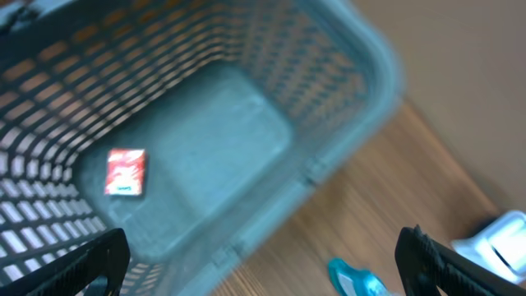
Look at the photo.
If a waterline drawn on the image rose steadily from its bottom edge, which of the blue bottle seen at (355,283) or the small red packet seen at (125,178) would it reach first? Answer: the blue bottle
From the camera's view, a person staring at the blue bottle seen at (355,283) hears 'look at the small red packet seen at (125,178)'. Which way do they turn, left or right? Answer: left
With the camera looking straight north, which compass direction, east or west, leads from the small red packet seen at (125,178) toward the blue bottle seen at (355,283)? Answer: east
